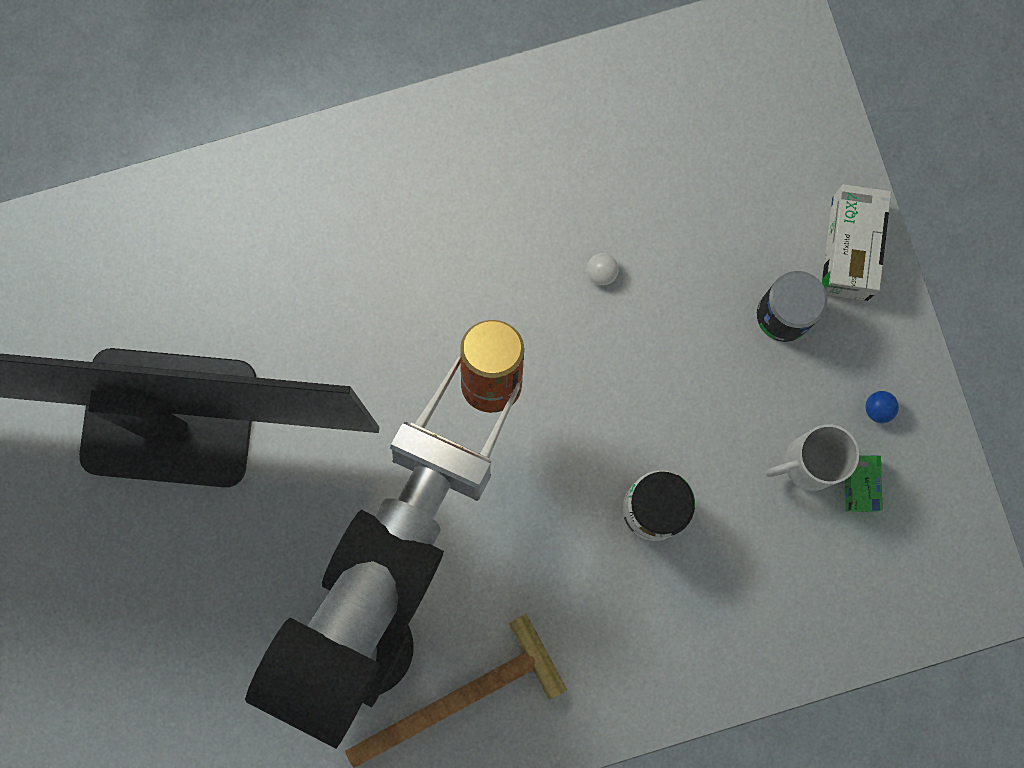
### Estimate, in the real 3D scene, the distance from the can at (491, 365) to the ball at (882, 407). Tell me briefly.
Estimated: 0.56 m.

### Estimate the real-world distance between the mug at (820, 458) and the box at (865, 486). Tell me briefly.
roughly 0.07 m

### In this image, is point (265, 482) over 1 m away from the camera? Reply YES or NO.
YES.

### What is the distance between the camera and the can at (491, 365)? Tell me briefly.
It's 1.77 m away.

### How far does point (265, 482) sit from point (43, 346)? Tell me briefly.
Roughly 0.35 m.

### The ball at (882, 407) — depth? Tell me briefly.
2.01 m, roughly.

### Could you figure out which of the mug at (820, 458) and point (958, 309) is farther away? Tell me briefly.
Point (958, 309) lies farther out.

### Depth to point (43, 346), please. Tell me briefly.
About 2.06 m from the camera.

